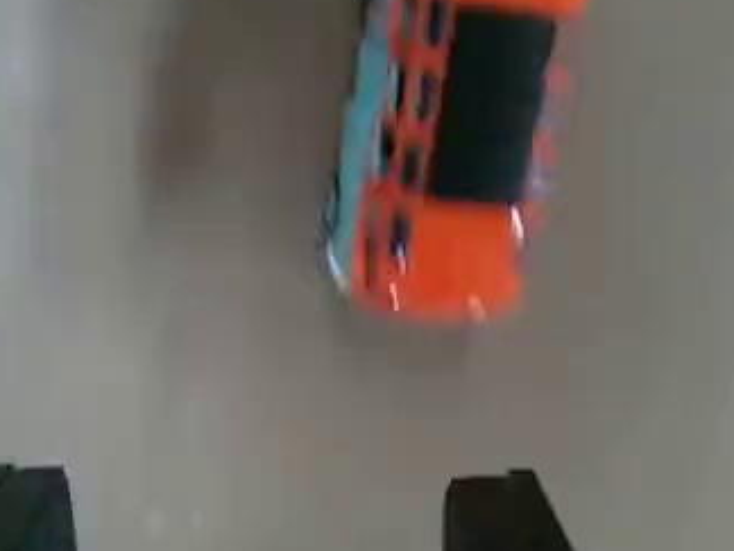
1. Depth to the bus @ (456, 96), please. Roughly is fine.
8in
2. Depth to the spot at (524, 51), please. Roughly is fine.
8in
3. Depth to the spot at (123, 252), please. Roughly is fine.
10in
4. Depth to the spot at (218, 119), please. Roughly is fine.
10in
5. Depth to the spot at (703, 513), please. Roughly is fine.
14in
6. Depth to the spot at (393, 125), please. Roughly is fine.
9in
